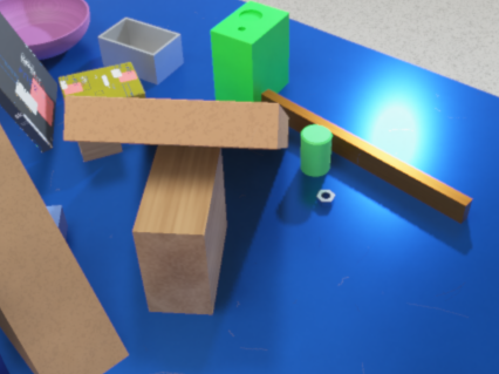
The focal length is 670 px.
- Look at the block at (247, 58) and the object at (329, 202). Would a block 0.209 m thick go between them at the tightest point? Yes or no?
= No
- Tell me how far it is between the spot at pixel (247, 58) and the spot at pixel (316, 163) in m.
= 0.115
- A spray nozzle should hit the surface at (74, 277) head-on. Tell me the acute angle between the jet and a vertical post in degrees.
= 50
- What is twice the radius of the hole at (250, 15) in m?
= 0.022
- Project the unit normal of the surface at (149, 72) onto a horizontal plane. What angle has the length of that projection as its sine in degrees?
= 90
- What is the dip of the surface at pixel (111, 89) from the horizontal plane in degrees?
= 0
